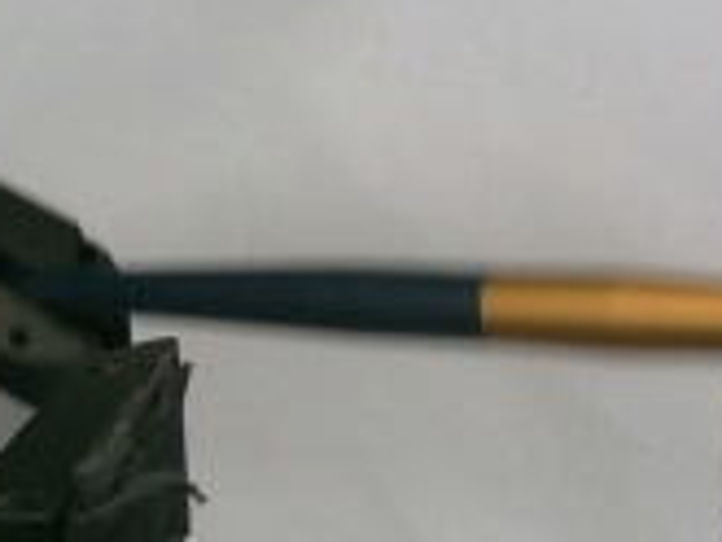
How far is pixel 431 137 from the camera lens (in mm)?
309

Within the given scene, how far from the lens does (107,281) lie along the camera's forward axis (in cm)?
13.1

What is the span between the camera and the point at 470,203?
289 mm

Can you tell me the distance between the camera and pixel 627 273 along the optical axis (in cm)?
25.9

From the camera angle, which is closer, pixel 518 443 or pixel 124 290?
pixel 124 290

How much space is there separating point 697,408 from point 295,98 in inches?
6.97

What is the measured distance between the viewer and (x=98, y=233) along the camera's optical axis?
1.074 feet

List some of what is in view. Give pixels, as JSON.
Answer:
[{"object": "pen", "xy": [501, 303]}]

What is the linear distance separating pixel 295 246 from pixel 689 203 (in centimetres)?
11.7

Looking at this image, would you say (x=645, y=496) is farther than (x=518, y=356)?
No

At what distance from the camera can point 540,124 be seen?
299mm

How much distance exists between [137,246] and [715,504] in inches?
7.75

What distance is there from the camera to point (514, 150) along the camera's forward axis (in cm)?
29.6

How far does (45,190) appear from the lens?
0.348 m

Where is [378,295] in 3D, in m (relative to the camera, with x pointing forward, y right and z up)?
(0.097, 0.002, -0.003)

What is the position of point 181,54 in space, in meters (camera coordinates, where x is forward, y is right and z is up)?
(0.370, -0.068, 0.081)

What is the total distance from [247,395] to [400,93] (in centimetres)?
11.7

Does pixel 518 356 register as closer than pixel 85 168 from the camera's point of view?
Yes
